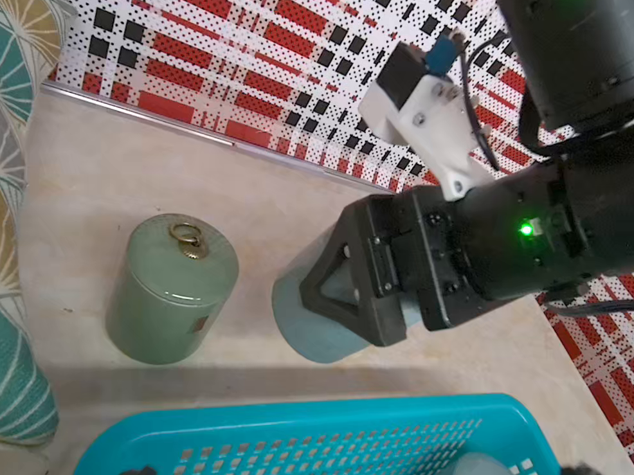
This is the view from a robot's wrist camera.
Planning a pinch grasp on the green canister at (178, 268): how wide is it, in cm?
I'd estimate 7.2 cm.
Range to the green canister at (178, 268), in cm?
The depth is 30.8 cm.
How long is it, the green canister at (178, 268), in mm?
My estimate is 113 mm.
